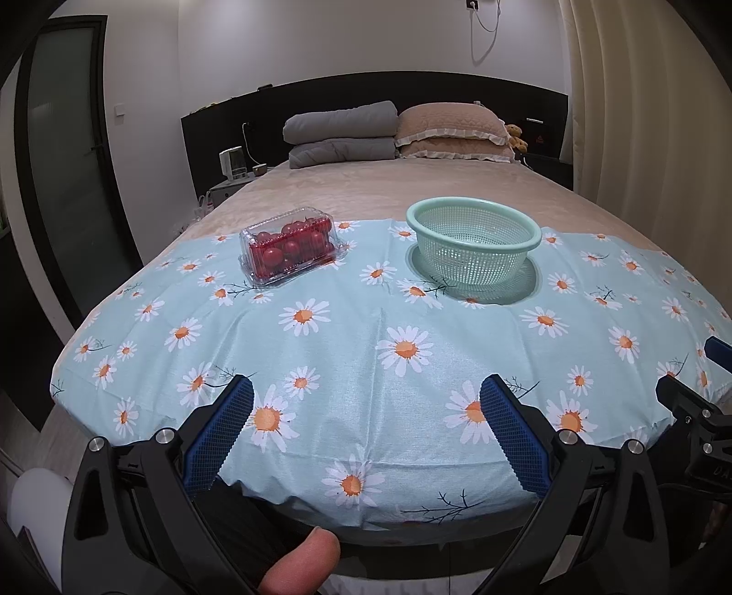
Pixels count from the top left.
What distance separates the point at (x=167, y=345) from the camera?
Roughly 12.3 inches.

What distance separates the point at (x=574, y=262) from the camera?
Roughly 16.0 inches.

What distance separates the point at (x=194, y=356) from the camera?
Roughly 11.8 inches.

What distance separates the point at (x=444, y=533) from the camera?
Roughly 7.7 inches.

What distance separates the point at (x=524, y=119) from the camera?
Roughly 58.5 inches.

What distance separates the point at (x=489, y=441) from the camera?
Roughly 8.2 inches.

